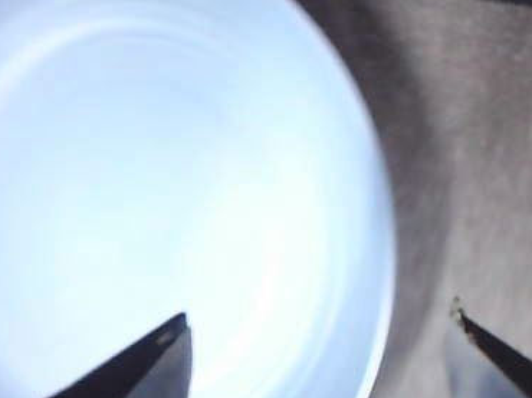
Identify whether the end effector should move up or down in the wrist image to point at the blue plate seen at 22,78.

up

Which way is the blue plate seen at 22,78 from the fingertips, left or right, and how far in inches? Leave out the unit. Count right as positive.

-4.1

